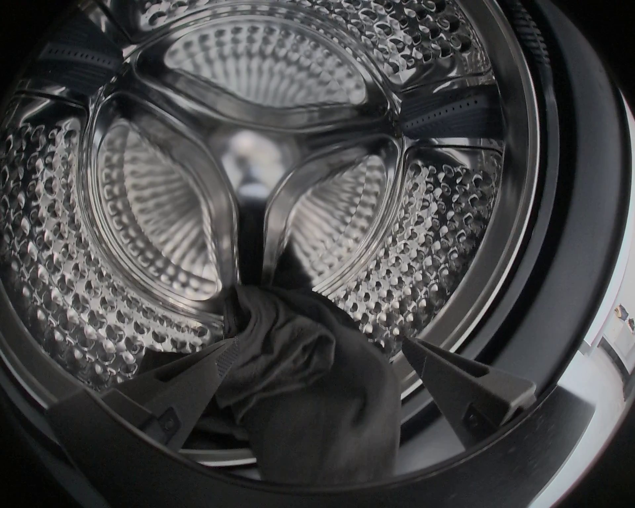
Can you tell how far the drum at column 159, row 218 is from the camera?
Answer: 17.7 centimetres.
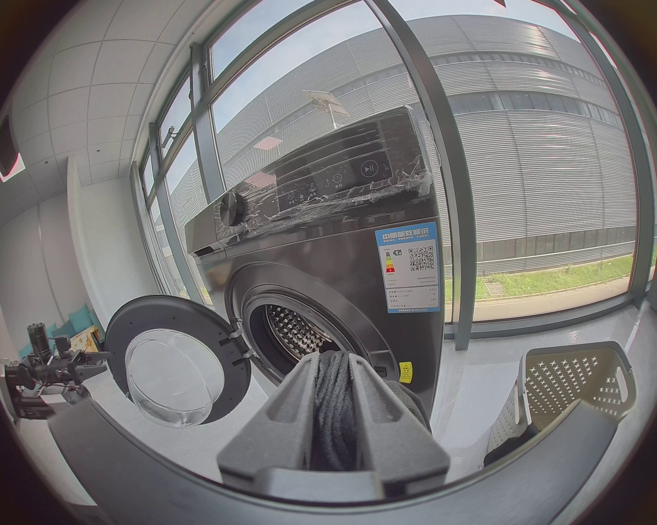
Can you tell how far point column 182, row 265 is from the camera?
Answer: 213.0 centimetres.
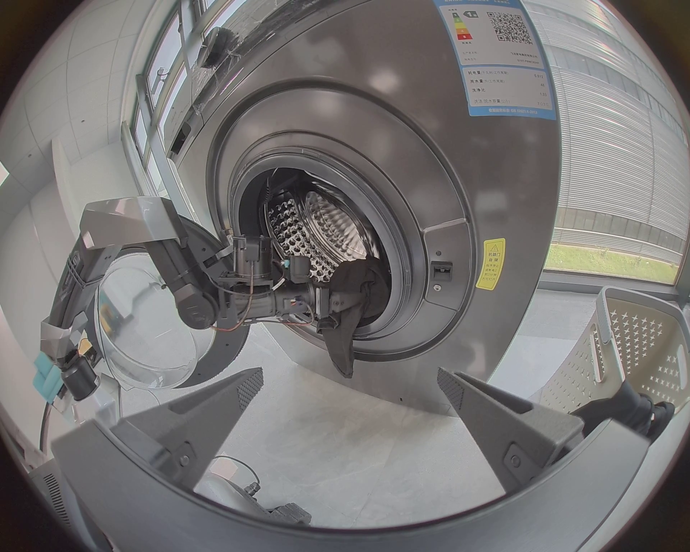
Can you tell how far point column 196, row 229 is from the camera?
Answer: 30.3 centimetres.
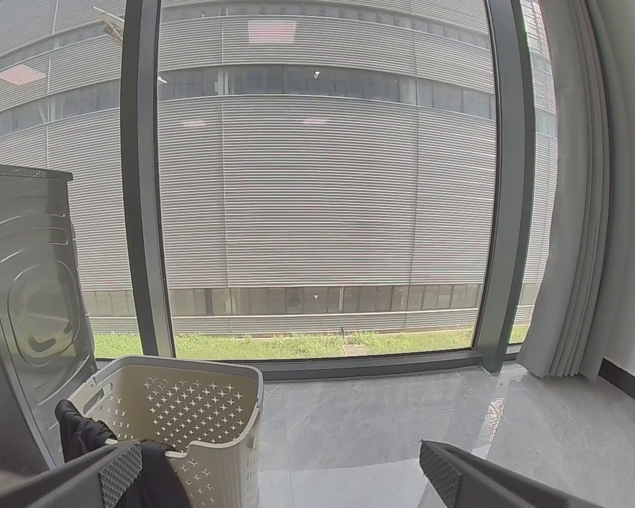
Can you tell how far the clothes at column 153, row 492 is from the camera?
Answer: 34.8 centimetres.
